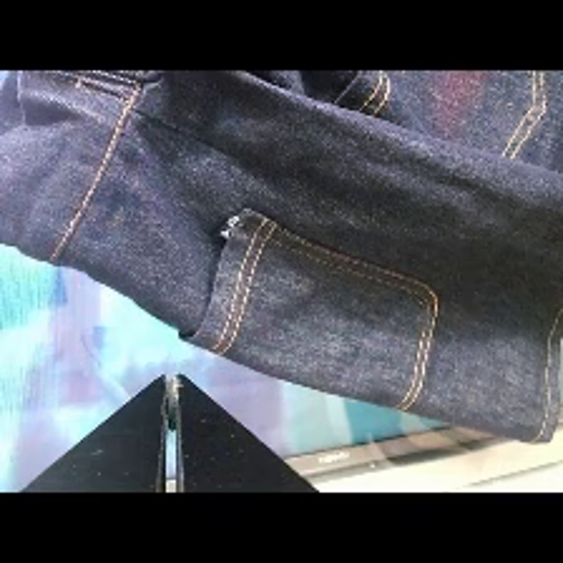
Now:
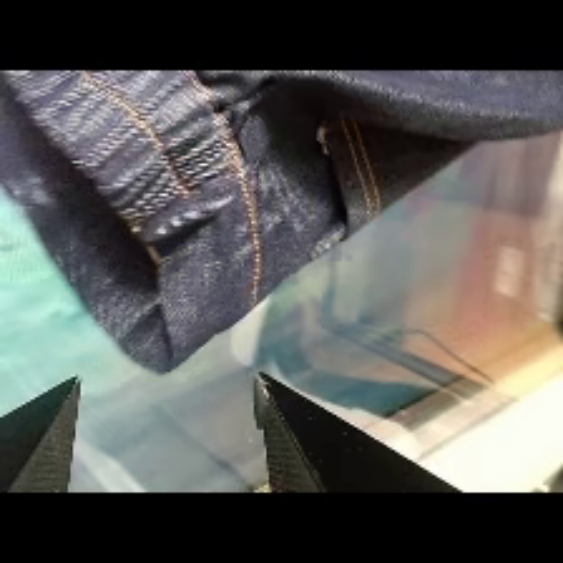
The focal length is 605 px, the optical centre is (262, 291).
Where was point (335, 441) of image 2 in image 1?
on the gripper
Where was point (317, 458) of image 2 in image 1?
on the gripper
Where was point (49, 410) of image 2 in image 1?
on the gripper
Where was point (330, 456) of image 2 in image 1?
on the gripper
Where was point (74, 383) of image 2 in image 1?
on the gripper
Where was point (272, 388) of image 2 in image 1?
on the gripper
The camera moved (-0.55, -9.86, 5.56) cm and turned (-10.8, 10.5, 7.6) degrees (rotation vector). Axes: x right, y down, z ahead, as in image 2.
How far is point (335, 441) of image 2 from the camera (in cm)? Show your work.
In image 1: it moves with the camera, so can't triangulate
Estimated depth ≈ 12.0 cm
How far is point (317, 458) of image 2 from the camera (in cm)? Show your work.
In image 1: it moves with the camera, so can't triangulate
Estimated depth ≈ 11.5 cm
